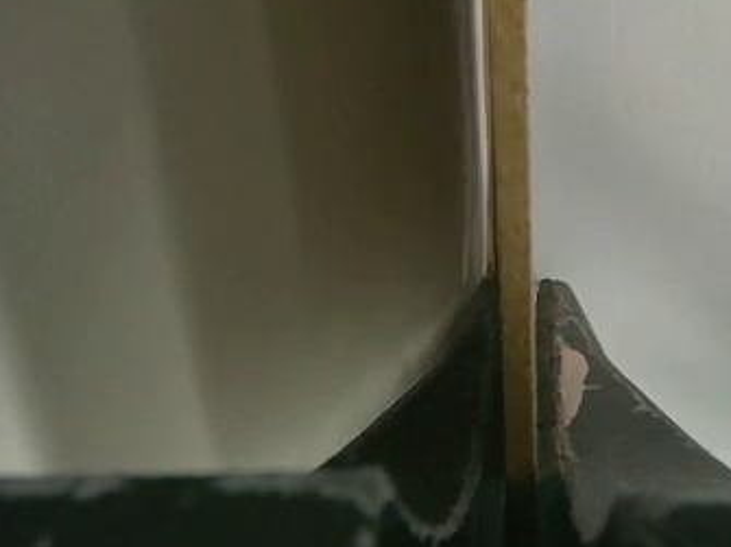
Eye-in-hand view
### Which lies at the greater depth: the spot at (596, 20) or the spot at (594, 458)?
The spot at (596, 20), I'd say.

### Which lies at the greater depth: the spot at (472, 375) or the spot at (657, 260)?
The spot at (657, 260), I'd say.

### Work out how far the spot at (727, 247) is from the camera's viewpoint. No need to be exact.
About 54cm.

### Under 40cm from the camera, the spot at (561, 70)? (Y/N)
N

